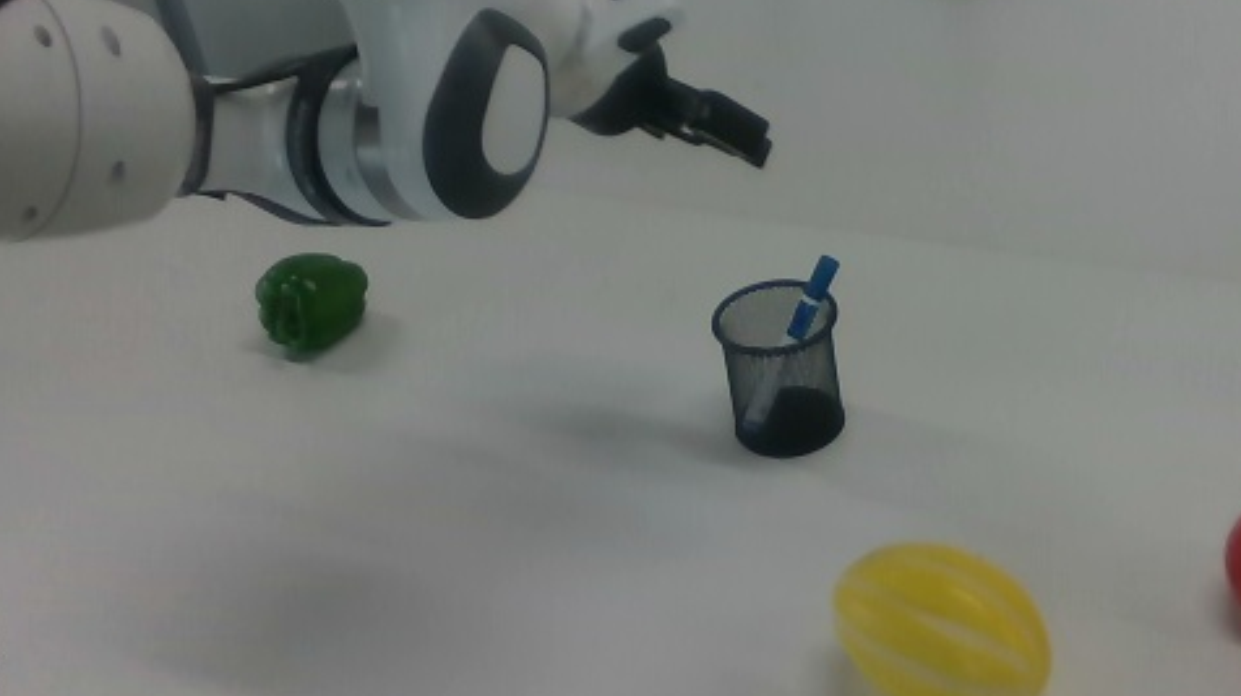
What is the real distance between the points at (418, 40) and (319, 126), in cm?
8.1
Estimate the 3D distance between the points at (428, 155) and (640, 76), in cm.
19.4
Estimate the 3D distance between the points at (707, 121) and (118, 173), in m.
0.424
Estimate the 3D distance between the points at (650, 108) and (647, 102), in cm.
0.5
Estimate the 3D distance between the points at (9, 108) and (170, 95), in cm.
7.5
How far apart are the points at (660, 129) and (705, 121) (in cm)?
4.6
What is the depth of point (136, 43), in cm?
66.3
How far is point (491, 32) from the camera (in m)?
0.849
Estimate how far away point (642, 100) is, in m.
0.995
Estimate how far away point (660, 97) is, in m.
1.006
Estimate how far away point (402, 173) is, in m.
0.841
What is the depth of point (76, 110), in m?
0.634
